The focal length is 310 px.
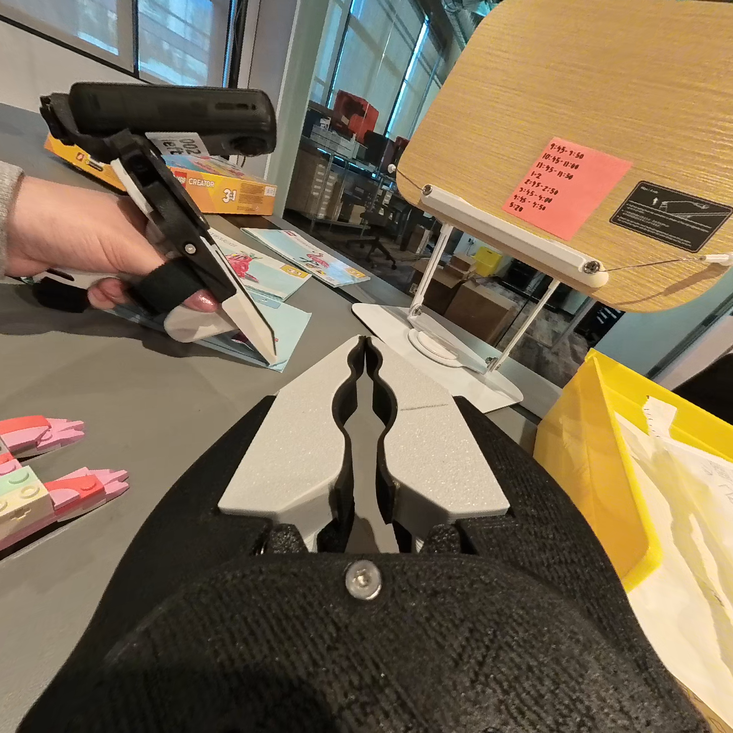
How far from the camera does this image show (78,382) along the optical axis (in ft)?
0.59

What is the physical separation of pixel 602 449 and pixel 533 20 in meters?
0.43

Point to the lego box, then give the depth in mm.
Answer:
(222, 190), 508 mm

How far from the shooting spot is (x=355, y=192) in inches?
162.73

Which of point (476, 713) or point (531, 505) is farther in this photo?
point (531, 505)

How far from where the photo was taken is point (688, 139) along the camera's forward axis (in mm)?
256

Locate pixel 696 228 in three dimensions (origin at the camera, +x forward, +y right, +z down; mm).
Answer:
(251, 269, -113)

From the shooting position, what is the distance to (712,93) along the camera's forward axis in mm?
250

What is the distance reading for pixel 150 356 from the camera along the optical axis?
217 millimetres

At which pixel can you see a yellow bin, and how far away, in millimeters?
(586, 456), 184 millimeters

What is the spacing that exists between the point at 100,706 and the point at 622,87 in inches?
18.34

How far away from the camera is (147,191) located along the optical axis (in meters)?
0.17

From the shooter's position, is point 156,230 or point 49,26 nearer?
point 156,230

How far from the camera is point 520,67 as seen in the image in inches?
12.75

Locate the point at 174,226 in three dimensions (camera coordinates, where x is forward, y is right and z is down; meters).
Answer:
(0.181, -0.113, -0.082)

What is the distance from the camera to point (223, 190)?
511 mm

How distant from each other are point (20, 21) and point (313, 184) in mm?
2229

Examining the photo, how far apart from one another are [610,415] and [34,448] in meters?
0.30

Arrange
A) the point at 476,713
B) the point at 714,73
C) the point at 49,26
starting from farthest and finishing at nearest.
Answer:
the point at 49,26 > the point at 714,73 > the point at 476,713
